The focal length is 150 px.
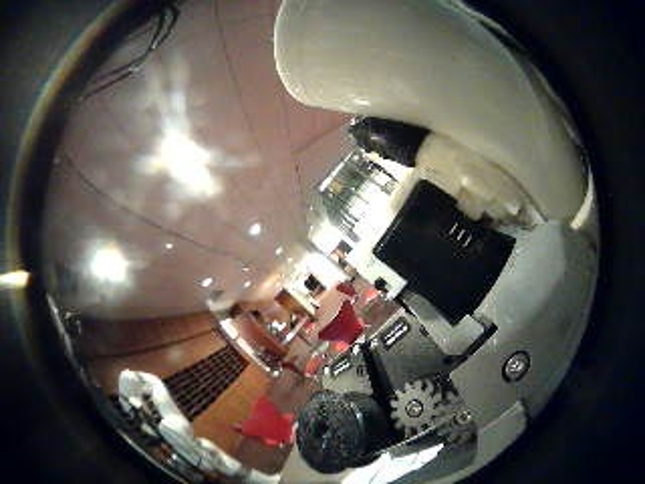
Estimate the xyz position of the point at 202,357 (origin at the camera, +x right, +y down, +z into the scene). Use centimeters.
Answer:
(-281.5, 288.3, 243.0)

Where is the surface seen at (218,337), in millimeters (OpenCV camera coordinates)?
(-3005, 2968, 3505)

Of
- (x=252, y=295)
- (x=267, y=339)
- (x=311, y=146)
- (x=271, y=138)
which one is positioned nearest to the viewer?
(x=271, y=138)

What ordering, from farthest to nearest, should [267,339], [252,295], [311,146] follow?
[252,295]
[267,339]
[311,146]

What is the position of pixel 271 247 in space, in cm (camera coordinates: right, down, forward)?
(-158.1, 28.8, 485.7)

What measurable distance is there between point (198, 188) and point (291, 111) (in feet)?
6.24

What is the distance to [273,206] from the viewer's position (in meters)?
3.59

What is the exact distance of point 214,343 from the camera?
3.18 metres

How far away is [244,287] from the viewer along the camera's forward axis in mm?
5317

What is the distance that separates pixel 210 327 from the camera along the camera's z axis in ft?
11.60

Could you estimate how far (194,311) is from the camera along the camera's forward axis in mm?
3564

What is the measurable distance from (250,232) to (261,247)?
2.944 ft

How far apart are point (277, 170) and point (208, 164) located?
1.40 meters

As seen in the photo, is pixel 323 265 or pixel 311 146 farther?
pixel 323 265

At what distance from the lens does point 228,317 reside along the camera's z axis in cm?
502.9

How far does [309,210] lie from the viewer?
205.70 inches

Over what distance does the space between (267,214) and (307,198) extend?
144.8 centimetres

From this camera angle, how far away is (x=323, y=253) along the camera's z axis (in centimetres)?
650.2

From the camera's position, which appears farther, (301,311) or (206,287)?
(301,311)

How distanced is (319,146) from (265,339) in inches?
236.98

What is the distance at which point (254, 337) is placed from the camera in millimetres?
4368

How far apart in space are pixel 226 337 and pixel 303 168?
17.531 feet

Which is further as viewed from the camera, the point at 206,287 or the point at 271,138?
the point at 206,287
